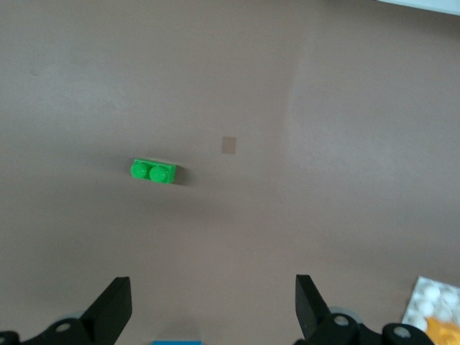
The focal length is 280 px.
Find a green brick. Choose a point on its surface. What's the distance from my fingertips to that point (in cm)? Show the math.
Where the fingertips would meet: pixel (214, 280), depth ≈ 16.4 cm
Green brick: pixel (155, 172), depth ≈ 45.0 cm
Forward = object depth - fingertip depth = 45.0 - 16.4 = 28.6 cm
Right of the fingertips ≈ -11.3 cm
Down from the fingertips ≈ -6.8 cm
Straight-line distance = √(forward² + right² + down²) = √(28.6² + (-11.3)² + (-6.8)²) = 31.5 cm
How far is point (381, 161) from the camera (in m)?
0.48
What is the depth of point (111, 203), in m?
0.51
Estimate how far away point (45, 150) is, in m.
0.51
